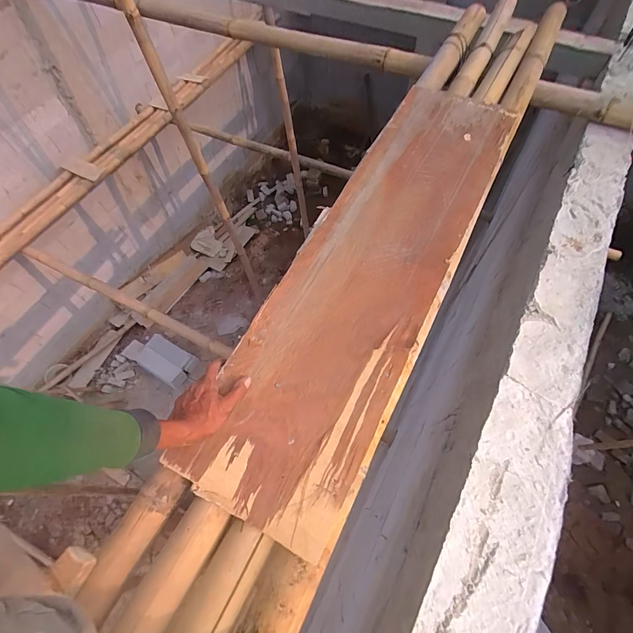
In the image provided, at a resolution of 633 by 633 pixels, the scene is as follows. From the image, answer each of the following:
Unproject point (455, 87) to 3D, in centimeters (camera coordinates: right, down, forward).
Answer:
(38.8, -63.8, 98.0)

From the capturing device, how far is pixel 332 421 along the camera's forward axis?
23.35 inches

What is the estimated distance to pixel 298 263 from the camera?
755 mm

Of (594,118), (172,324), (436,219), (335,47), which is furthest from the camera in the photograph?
(172,324)

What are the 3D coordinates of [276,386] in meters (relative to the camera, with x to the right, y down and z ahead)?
(-0.072, 0.125, 0.631)

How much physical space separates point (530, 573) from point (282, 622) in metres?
0.418

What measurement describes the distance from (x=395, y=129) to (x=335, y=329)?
584 millimetres

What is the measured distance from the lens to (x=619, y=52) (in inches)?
46.52

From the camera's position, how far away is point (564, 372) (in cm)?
73.3

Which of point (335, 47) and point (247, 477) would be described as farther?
point (335, 47)

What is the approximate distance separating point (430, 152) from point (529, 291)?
0.409 meters

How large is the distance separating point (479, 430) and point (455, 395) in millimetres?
287

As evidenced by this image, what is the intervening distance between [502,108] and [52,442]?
44.61 inches

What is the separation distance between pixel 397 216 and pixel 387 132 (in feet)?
0.949

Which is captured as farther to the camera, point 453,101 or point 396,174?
point 453,101

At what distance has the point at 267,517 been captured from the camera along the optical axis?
1.750ft

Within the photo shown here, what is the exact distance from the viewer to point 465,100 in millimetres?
918

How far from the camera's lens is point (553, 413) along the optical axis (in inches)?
27.45

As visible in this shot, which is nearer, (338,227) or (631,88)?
(338,227)

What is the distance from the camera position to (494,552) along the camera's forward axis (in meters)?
0.603

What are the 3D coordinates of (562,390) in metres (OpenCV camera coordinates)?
(0.502, 0.150, 0.716)

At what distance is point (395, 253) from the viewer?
0.738 meters

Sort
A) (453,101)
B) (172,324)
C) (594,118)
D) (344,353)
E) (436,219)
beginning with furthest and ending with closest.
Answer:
1. (172,324)
2. (594,118)
3. (453,101)
4. (436,219)
5. (344,353)
